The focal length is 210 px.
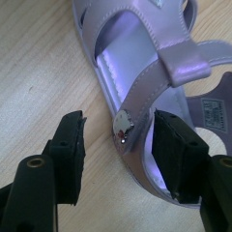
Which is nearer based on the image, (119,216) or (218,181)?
(218,181)

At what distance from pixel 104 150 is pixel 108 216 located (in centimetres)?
5.0

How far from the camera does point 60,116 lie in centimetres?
14.8

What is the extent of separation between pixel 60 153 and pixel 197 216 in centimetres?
13.9

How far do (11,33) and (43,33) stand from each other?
0.022 m

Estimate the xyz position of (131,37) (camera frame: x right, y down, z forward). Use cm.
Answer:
(1.0, -5.3, 14.1)

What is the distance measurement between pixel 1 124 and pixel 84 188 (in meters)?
0.076

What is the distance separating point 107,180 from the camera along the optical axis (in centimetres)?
15.5

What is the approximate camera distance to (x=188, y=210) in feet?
0.538

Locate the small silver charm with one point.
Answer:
(122, 127)

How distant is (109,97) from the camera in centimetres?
13.6

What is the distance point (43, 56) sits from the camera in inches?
5.68

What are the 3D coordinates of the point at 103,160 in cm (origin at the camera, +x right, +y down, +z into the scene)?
(-0.9, 3.2, 15.4)

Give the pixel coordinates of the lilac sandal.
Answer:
[162,97]

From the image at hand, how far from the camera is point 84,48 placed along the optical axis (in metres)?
0.147

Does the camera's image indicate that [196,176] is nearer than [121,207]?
Yes

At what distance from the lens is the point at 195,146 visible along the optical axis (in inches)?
2.93

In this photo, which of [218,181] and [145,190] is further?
[145,190]

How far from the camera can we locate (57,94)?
147 mm
